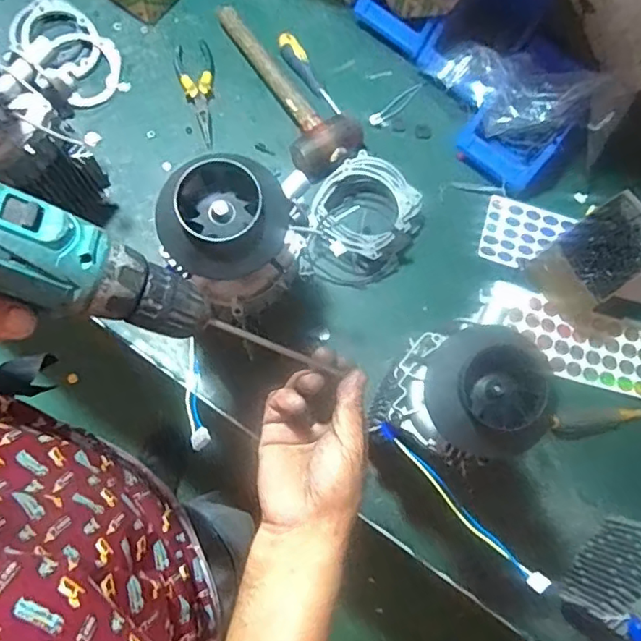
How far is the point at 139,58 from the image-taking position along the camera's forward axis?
86.4 cm

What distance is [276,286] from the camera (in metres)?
0.572

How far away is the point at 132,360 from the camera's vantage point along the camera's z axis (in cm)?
144.0

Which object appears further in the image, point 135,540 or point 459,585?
point 459,585

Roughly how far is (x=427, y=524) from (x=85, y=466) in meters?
0.491

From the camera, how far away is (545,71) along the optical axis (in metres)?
0.793

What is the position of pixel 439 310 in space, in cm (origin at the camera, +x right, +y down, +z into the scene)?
(16.6, -1.4, 80.3)

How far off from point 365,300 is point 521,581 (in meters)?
0.421

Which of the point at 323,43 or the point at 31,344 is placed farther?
the point at 31,344

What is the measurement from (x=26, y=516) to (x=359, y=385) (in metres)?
0.242

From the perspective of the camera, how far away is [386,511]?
0.740 meters

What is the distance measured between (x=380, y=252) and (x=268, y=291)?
0.251 metres

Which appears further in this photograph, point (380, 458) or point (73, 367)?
point (73, 367)

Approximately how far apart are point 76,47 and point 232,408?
0.563 metres

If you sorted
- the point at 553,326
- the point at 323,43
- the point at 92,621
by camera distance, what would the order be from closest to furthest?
the point at 92,621, the point at 553,326, the point at 323,43

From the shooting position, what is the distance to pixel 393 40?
0.882 metres

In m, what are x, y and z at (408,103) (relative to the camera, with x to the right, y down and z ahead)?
(0.132, -0.323, 0.876)

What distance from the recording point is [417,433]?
0.550 meters

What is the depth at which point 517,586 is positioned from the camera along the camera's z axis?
0.720 meters

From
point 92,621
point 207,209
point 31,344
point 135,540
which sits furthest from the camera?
point 31,344

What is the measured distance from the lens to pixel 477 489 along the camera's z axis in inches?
29.92

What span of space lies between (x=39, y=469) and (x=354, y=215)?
53.1 centimetres

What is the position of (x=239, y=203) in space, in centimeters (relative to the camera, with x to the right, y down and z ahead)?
(-6.8, -9.7, 48.6)
